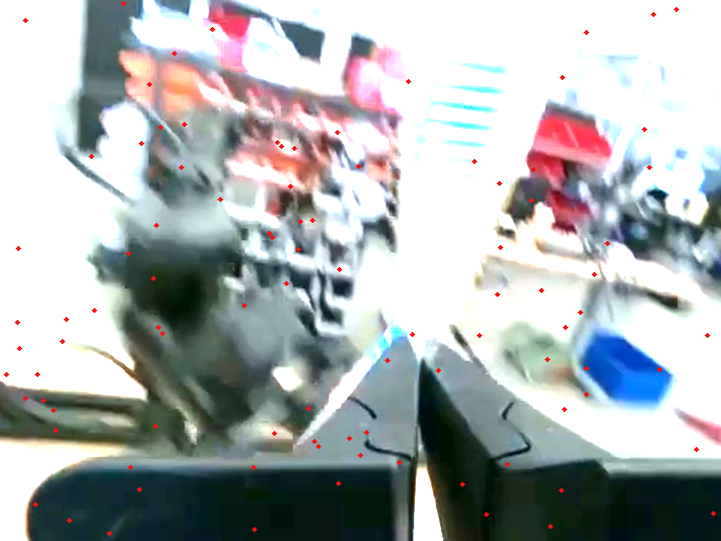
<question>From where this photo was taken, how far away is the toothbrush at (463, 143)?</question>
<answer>0.1 metres.</answer>
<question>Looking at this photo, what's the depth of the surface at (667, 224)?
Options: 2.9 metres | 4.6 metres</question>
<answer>4.6 metres</answer>
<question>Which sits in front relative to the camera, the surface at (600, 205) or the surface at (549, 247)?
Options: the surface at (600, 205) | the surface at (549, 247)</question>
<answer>the surface at (549, 247)</answer>
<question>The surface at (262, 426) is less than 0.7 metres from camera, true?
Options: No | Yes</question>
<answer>Yes</answer>
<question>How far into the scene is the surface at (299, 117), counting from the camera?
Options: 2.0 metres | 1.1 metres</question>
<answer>2.0 metres</answer>
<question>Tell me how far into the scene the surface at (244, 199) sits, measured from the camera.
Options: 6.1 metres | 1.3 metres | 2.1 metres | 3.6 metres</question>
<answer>2.1 metres</answer>
